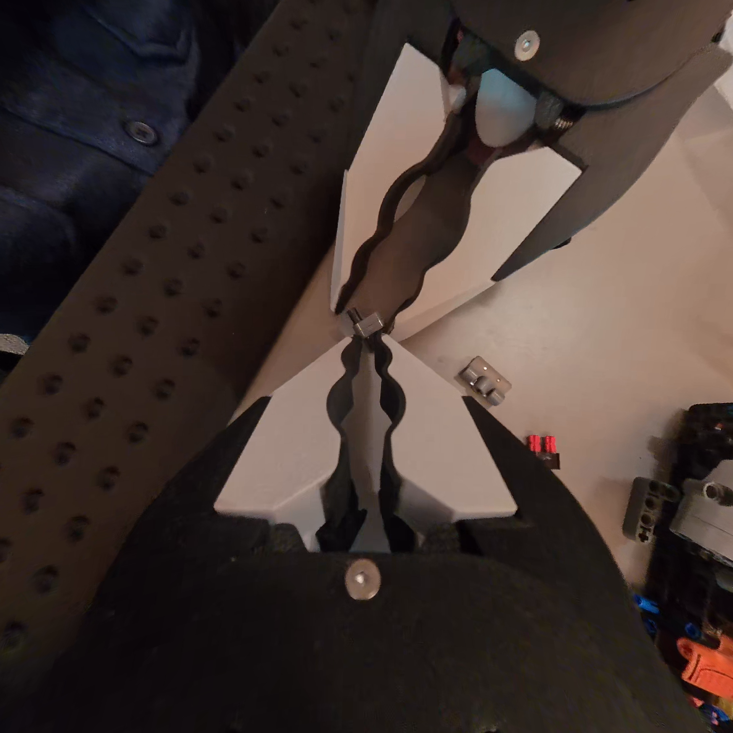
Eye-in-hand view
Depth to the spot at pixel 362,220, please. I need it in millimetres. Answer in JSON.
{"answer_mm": 128}
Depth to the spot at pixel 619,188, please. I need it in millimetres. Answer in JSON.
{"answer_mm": 92}
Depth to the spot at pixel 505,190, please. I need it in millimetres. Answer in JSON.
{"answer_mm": 104}
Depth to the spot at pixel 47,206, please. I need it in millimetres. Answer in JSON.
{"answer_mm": 145}
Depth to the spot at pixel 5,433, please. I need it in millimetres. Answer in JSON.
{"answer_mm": 135}
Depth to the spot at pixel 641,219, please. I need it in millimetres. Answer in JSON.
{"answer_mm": 184}
